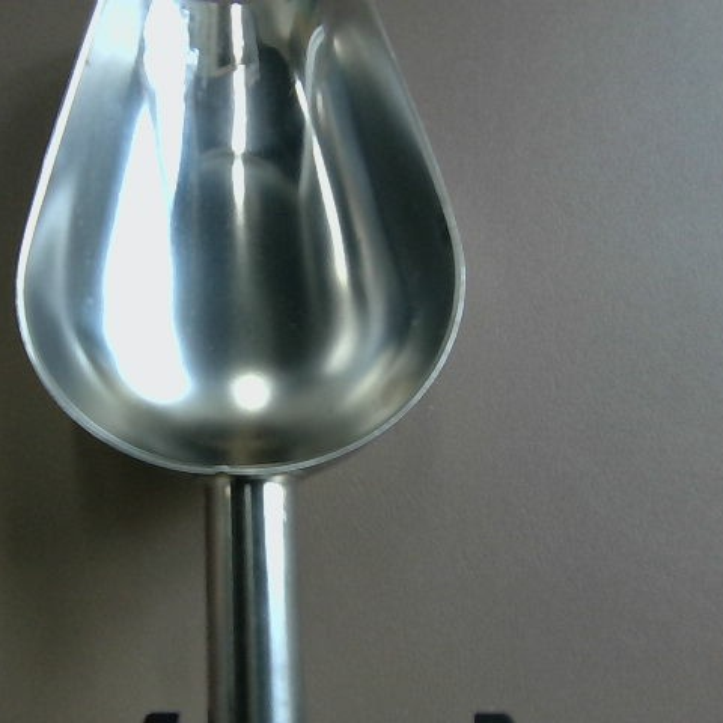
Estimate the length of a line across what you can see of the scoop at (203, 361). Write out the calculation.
Physical size ≈ 8.6 cm
Endpoints: (32, 361), (443, 361)
Size in the image = 443 − 32 = 411 px
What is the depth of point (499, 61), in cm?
20.7
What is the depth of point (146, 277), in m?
0.18
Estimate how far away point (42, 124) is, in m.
0.20
